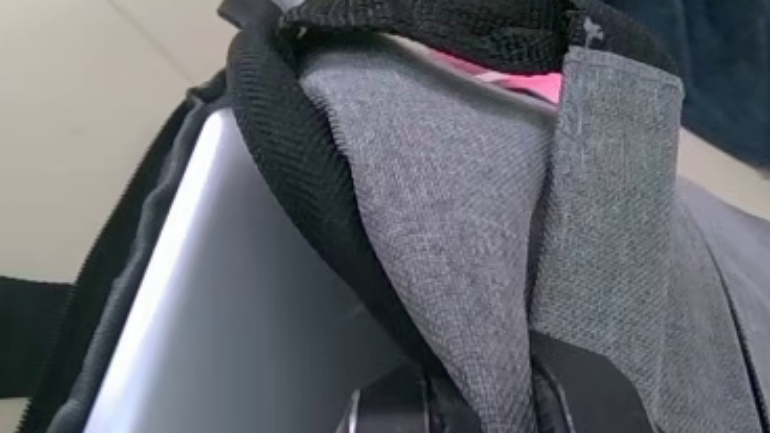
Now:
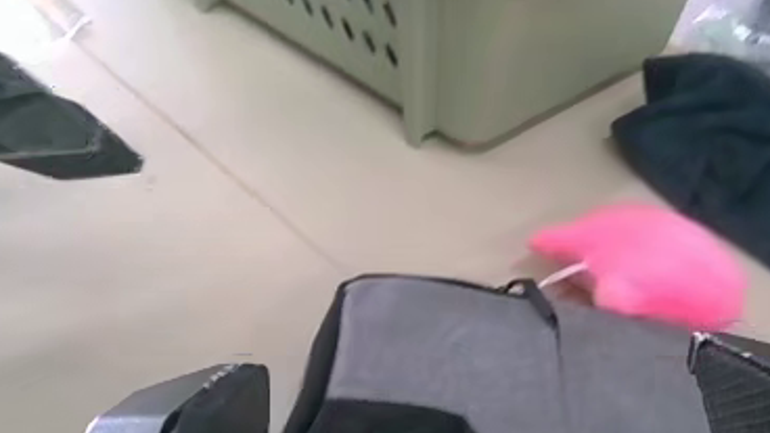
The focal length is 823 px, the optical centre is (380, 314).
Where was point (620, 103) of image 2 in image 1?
out of view
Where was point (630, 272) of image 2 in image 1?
hidden
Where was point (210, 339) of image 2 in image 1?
out of view
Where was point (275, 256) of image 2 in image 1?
out of view
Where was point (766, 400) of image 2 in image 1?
on the gripper
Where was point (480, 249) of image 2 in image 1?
hidden
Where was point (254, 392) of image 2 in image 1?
on the gripper
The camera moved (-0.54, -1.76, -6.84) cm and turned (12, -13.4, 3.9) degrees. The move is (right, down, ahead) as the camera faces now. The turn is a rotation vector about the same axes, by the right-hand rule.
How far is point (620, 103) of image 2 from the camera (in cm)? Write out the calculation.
Same point in image 1: out of view, so can't triangulate
Depth ≈ 57.1 cm
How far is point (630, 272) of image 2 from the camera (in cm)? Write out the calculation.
Same point in image 1: hidden, so can't triangulate
Depth ≈ 37.3 cm
